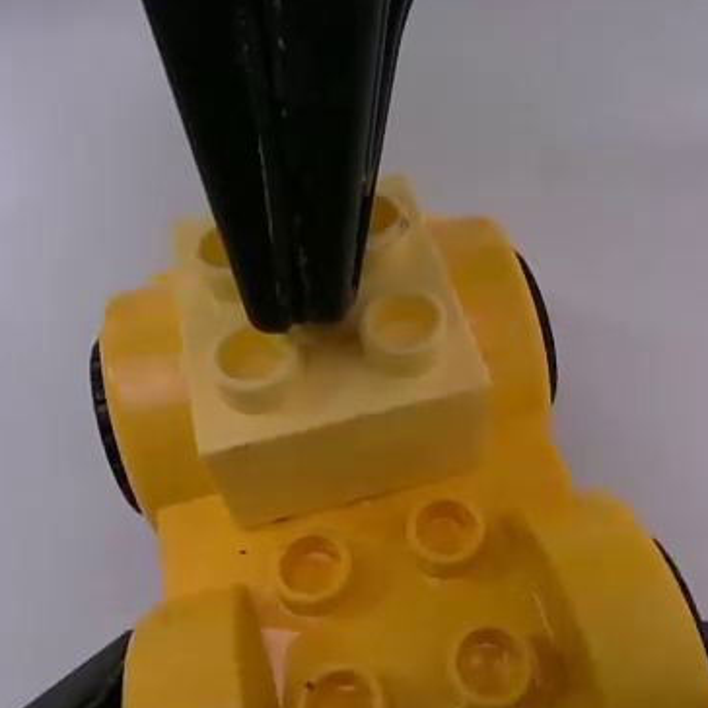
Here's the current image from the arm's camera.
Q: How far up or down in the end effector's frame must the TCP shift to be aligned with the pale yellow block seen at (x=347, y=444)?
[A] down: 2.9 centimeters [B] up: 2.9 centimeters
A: [B]
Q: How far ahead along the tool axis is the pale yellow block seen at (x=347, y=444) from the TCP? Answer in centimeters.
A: 0.7 centimeters
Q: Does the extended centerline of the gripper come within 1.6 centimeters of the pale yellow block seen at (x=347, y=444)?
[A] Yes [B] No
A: [B]
